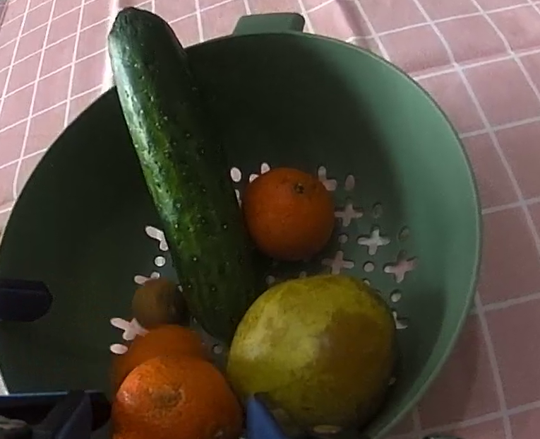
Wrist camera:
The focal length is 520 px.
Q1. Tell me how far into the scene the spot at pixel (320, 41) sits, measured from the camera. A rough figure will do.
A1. The camera is 22 cm from the spot at pixel (320, 41).

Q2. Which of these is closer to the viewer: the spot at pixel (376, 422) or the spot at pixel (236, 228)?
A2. It's the spot at pixel (376, 422).

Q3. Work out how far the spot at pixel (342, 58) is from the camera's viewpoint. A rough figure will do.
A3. That's 22 cm.

